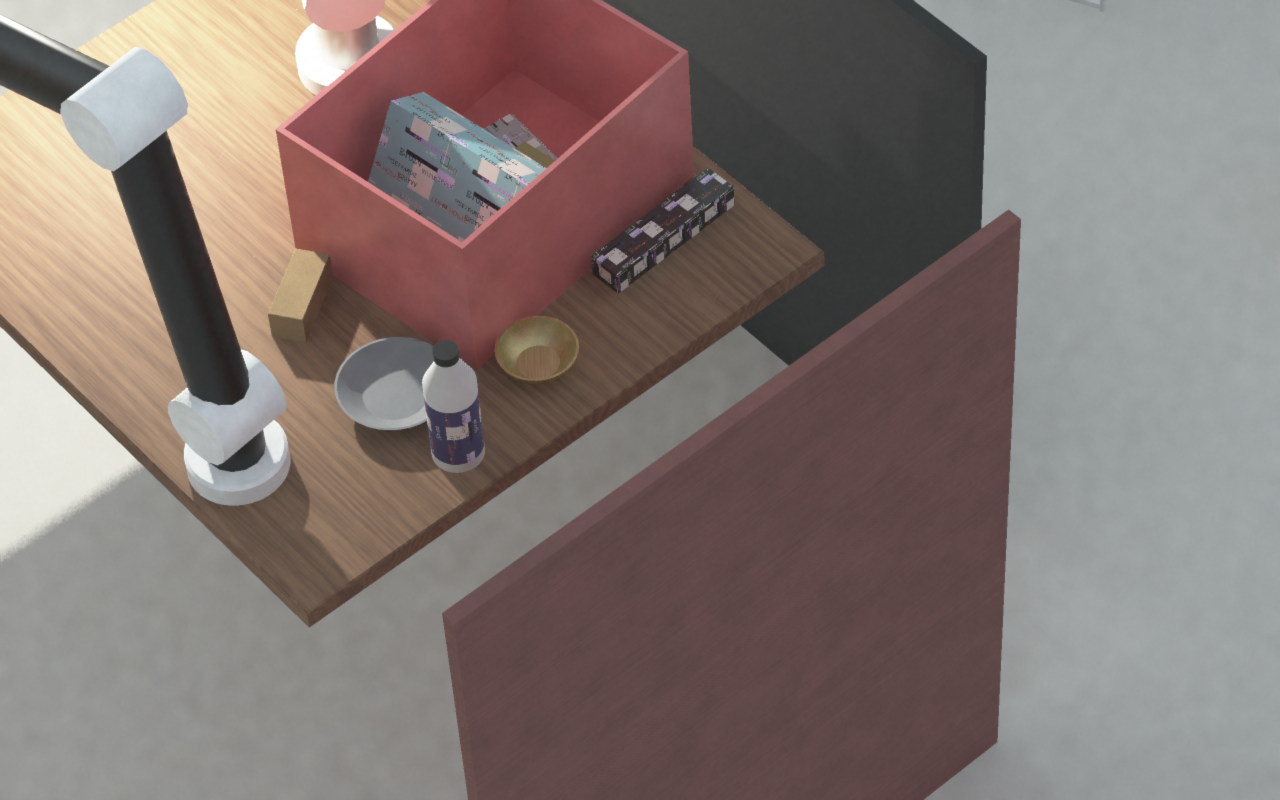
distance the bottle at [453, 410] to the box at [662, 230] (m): 0.42
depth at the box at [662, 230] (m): 4.87
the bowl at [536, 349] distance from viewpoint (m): 4.81
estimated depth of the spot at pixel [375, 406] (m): 4.76
